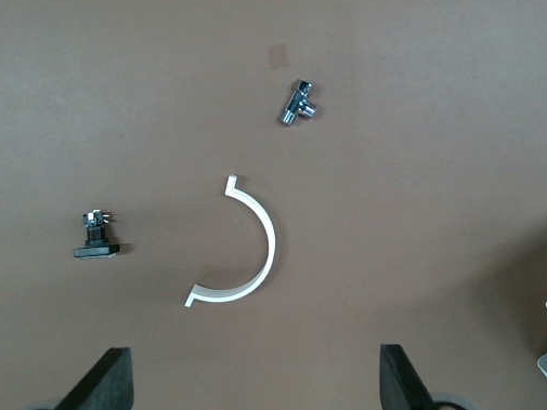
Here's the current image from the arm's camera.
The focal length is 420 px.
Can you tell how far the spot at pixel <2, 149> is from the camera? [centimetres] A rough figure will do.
58 centimetres.
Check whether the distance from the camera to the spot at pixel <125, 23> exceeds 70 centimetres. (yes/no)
No.
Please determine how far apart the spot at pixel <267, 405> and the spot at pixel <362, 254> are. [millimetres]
270 millimetres.
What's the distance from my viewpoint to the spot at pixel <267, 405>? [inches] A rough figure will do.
25 inches.
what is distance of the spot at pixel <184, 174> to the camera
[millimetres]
569 millimetres.
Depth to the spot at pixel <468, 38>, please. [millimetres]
518 millimetres.
